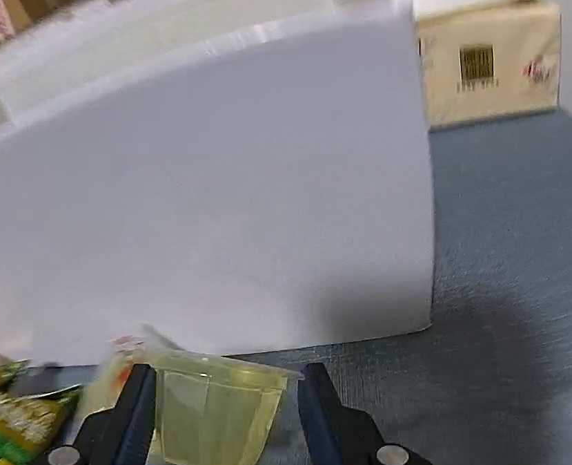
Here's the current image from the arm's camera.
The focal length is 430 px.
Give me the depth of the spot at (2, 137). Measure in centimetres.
It's roughly 9.3 cm from the lens.

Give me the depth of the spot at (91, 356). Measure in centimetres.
It's roughly 17.1 cm from the lens.

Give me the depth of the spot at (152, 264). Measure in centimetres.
It's roughly 12.8 cm from the lens.

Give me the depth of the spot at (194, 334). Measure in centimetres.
It's roughly 15.5 cm from the lens.

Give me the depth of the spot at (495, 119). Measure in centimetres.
It's roughly 25.0 cm from the lens.

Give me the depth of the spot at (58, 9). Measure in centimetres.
It's roughly 69.5 cm from the lens.

